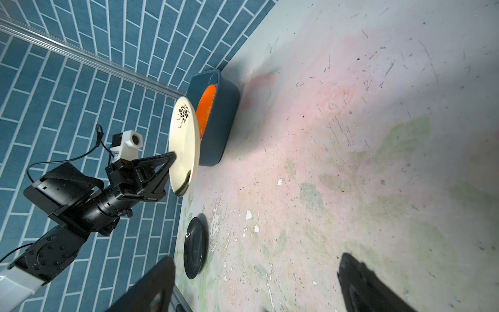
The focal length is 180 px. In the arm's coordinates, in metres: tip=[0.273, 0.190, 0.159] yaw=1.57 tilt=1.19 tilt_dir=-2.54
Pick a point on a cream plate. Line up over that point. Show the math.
Cream plate: pixel (184, 141)
Going straight down, the gripper lands at: (373, 253)
Gap right in the picture: about -0.203 m
Gap up in the picture: about 0.165 m
Picture right, in the arm's axes = (cos(yaw), sin(yaw)) = (cos(1.57), sin(1.57)) = (0.001, 1.000)
Picture up, in the arm's axes = (-sin(yaw), cos(yaw)) = (-1.000, 0.001)
Move = gap right * picture right + gap up * picture up = -0.203 * (0.001, 1.000) + 0.165 * (-1.000, 0.001) = (-0.165, -0.203) m
Goal = tip + move = (0.273, 0.190) + (-0.165, -0.203) = (0.108, -0.013) m
Distance to move = sqrt((-0.165)^2 + (-0.203)^2) = 0.262 m
Lined up before moving (within 0.02 m)? 0.262 >= 0.02, so no
